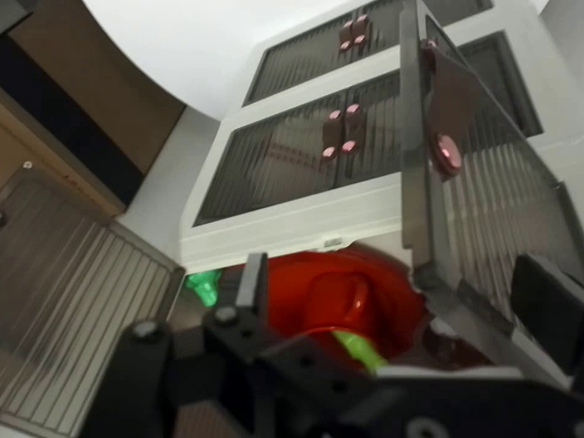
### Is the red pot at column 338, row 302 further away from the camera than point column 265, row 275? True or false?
true

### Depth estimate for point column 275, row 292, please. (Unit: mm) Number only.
581

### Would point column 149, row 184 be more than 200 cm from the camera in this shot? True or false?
false

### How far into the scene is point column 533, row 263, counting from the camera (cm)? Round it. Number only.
15

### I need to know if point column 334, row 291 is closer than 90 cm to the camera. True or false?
true

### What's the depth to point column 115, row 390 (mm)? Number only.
90

